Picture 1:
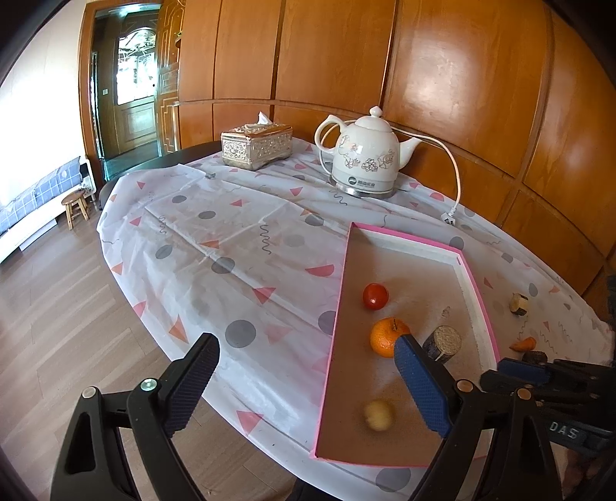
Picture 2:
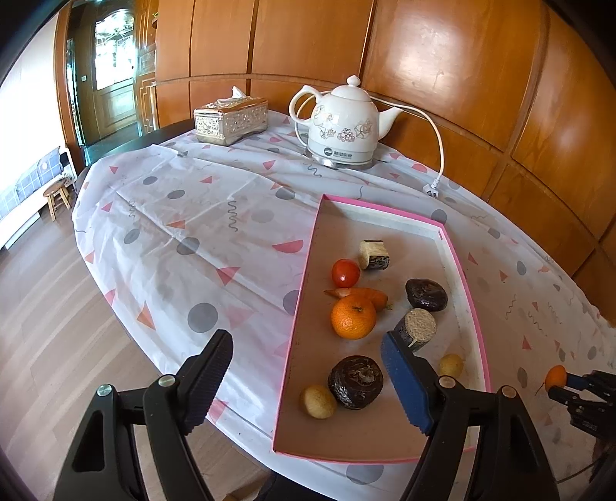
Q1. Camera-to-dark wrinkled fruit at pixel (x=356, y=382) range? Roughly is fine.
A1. The camera is 16 cm from the dark wrinkled fruit at pixel (x=356, y=382).

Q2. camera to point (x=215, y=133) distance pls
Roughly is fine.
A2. That's 47 cm.

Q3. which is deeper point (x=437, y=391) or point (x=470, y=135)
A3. Point (x=470, y=135), by depth.

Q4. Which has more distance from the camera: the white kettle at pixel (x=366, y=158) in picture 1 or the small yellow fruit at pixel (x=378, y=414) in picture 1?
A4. The white kettle lies farther out.

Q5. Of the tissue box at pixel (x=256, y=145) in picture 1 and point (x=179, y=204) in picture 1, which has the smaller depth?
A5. The nearer one is point (x=179, y=204) in picture 1.

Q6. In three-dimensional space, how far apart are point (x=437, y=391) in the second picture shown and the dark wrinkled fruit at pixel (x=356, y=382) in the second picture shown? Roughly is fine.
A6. Best guess: 10 cm.

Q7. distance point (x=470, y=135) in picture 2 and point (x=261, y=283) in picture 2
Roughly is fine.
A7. Just about 54 cm.

